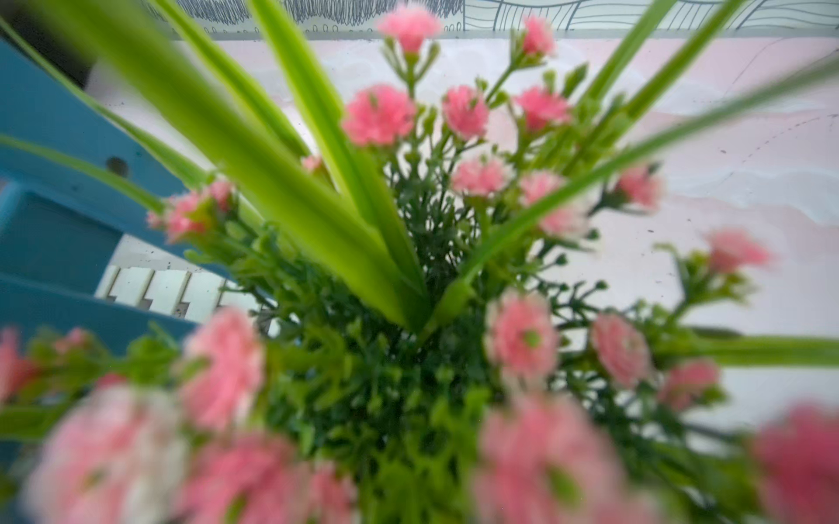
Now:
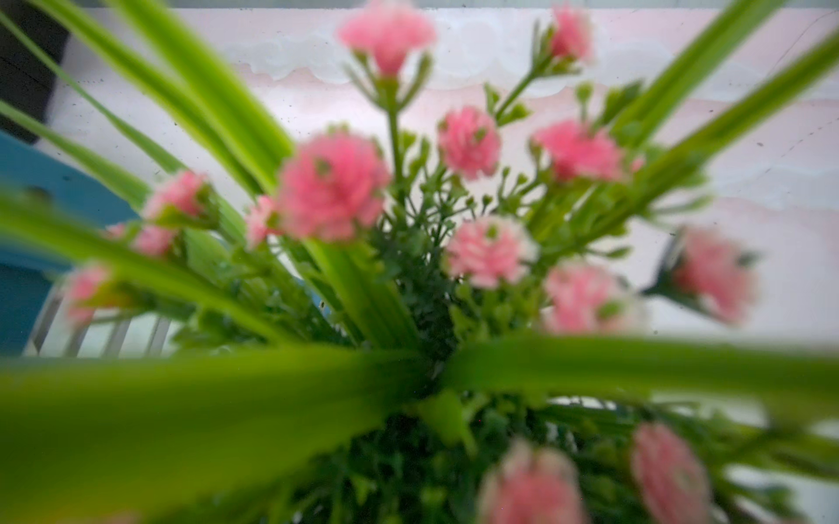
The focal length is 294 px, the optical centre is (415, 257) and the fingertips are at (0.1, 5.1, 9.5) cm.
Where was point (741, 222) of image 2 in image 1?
[712, 217]
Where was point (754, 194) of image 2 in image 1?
[721, 194]
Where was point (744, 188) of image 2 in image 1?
[712, 190]
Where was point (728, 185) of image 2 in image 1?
[697, 187]
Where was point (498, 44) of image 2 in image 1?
[486, 68]
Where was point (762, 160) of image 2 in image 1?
[725, 165]
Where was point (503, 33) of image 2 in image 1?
[491, 59]
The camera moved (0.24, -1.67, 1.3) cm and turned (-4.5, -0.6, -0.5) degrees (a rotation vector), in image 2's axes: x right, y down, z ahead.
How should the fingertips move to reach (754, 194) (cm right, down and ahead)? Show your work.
Same point in image 1: (721, 194)
Lens distortion: small
Without the rotation = (721, 194) rotated by (4.5, 0.6, 0.5) degrees = (734, 171)
Disparity in y = 171 - 194 = -23 px
Pixels from centre = 171 - 257 = -86 px
Depth = (focal length * move down - pixels from centre * move ahead) / disparity = (294 * (-1.67) - (-86) * 1.3) / (-23) = (-490.98 - (-111.8)) / (-23) = -379.18 / (-23) = 16.5 cm
Right of the camera ~ 19.1 cm
Down from the camera ~ -3.3 cm
From the fingertips = (right, down, depth) - fingertips = (19.1, -3.3, 16.5) - (0.1, 5.1, 9.5) = (19.0, -8.4, 7.0) cm
If I closed now, would that point be between the fingertips? no
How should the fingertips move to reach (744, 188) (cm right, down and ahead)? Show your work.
Same point in image 1: (712, 190)
Lens distortion: small
Without the rotation = (712, 190) rotated by (4.5, 0.6, 0.5) degrees = (725, 167)
Disparity in y = 167 - 188 = -21 px
Pixels from centre = 167 - 257 = -90 px
Depth = (focal length * move down - pixels from centre * move ahead) / disparity = (294 * (-1.67) - (-90) * 1.3) / (-21) = (-490.98 - (-117)) / (-21) = -373.98 / (-21) = 17.8 cm
Right of the camera ~ 20.0 cm
Down from the camera ~ -3.9 cm
From the fingertips = (right, down, depth) - fingertips = (20.0, -3.9, 17.8) - (0.1, 5.1, 9.5) = (19.9, -9.0, 8.3) cm
If I closed now, would that point be between the fingertips? no
